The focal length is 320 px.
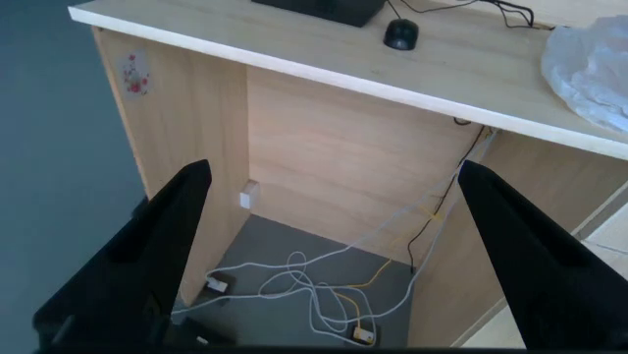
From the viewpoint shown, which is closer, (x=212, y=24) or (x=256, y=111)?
(x=212, y=24)

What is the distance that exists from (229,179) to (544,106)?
2.847 ft

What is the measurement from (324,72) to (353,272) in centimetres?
95.7

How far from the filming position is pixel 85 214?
4.166 feet

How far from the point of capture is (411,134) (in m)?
0.925

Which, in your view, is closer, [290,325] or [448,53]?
[448,53]

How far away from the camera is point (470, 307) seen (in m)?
0.728

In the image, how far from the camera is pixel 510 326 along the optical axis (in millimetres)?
634

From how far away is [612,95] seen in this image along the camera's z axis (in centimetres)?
37.9

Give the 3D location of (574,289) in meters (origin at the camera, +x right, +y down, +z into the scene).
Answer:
(0.060, 0.024, 0.075)

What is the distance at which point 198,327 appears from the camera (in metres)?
1.015

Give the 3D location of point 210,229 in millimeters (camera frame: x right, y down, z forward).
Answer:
(-340, 140, 1052)

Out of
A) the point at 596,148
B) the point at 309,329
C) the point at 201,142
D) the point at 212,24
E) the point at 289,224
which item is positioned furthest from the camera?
the point at 289,224

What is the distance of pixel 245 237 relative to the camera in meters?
1.286

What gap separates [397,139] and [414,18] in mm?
383

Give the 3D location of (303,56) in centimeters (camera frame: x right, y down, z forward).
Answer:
(-1.5, -17.1, 42.5)

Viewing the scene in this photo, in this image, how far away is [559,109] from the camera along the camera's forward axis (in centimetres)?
40.2

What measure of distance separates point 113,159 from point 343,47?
4.563ft

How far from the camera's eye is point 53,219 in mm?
1213

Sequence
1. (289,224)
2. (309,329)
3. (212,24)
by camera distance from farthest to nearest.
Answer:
(289,224) > (309,329) > (212,24)

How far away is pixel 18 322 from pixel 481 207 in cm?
142.8

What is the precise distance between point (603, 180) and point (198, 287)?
3.596 ft

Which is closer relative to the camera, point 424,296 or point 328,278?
point 424,296
